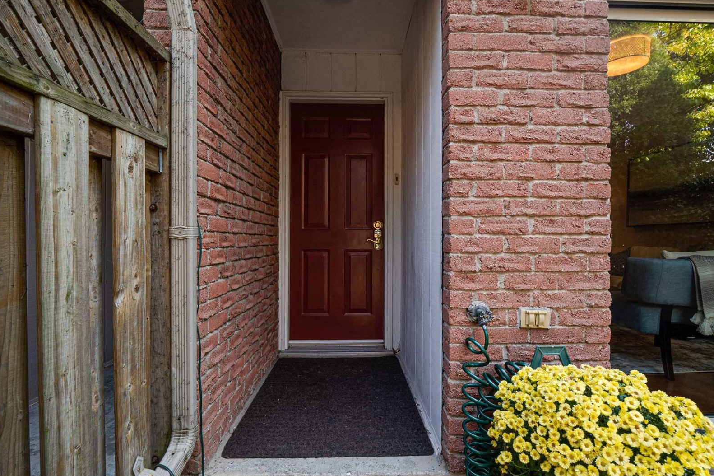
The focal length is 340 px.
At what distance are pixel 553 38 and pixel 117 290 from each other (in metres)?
1.94

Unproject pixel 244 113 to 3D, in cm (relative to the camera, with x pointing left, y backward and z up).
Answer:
(67, -199, 74)

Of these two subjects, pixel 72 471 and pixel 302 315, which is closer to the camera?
pixel 72 471

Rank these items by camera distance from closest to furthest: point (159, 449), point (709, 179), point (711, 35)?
point (159, 449) < point (711, 35) < point (709, 179)

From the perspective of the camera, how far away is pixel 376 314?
2.99 m

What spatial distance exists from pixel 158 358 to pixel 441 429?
1252 mm

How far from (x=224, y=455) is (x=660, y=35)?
3.17 meters

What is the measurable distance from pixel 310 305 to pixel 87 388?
2.09 meters

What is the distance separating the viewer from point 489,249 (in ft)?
4.70

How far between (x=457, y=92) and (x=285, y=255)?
6.46ft

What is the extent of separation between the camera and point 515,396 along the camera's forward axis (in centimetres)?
115

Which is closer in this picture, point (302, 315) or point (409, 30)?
point (409, 30)

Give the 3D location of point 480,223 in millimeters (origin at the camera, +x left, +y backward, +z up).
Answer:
(-524, -1428, 60)

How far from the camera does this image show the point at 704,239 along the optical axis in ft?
7.10

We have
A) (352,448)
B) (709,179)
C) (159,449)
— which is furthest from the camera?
(709,179)

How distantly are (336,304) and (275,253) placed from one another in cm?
70

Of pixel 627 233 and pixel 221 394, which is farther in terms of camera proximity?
pixel 627 233

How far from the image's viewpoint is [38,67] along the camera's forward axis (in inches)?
31.7

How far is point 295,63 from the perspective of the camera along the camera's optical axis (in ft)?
9.57

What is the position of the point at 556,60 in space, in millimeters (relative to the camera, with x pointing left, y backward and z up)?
(-859, -1450, 762)

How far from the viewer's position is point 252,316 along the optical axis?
2.15 metres

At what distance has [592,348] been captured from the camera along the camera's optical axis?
1.45 meters

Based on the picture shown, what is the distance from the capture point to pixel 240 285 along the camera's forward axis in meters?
1.90
